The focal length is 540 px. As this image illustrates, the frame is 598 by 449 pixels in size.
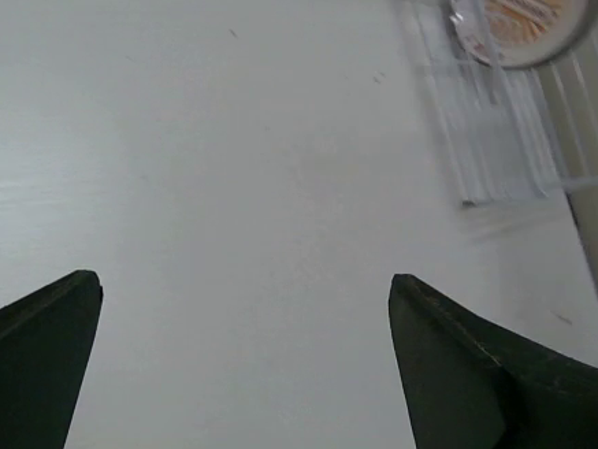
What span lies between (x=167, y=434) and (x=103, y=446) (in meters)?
0.051

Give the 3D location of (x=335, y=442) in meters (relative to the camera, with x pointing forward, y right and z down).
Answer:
(0.511, 0.034, 0.207)

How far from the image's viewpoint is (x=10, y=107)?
0.396 m

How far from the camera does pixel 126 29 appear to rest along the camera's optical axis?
0.474 meters

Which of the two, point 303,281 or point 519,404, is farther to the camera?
point 303,281

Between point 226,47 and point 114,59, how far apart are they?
124mm

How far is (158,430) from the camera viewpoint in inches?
16.15

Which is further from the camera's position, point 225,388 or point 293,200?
point 293,200

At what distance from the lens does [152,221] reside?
44.7 cm

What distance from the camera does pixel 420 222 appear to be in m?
0.662

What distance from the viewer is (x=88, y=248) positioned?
16.09 inches

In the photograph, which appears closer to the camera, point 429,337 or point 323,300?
point 429,337

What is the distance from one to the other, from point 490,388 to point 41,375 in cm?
8.7

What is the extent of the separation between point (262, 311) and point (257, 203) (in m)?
0.104

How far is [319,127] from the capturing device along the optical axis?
59.5 centimetres

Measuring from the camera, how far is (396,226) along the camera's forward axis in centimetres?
63.3

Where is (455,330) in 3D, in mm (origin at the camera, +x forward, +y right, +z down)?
(102, 29, 20)

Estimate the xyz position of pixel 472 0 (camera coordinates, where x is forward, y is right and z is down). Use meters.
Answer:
(0.759, 0.240, -0.310)

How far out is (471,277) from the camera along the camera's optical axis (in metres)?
0.699

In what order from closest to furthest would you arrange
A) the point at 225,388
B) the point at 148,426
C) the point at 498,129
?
the point at 148,426 < the point at 225,388 < the point at 498,129

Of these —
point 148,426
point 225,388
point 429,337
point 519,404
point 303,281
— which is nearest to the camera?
point 519,404

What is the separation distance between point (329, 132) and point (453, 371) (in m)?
0.518

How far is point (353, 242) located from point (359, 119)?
15.2cm
